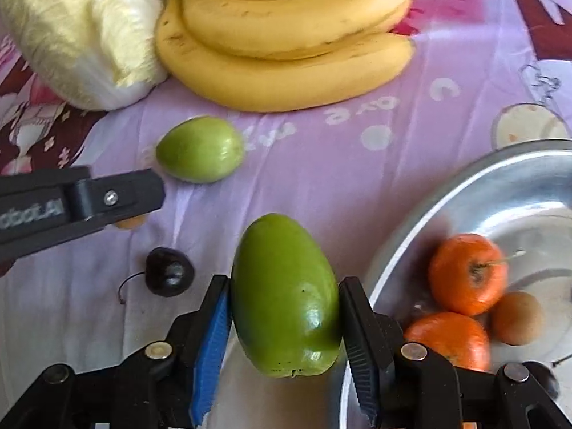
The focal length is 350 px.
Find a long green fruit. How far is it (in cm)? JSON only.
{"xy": [284, 301], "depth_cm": 9.8}
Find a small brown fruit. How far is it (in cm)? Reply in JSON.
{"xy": [516, 319], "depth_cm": 12.3}
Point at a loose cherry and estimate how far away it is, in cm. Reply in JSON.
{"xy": [168, 271], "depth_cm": 17.6}
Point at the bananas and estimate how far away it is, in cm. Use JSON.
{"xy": [293, 19], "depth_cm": 17.7}
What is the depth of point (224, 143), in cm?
19.1
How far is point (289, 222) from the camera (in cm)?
12.1
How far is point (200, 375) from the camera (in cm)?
7.3
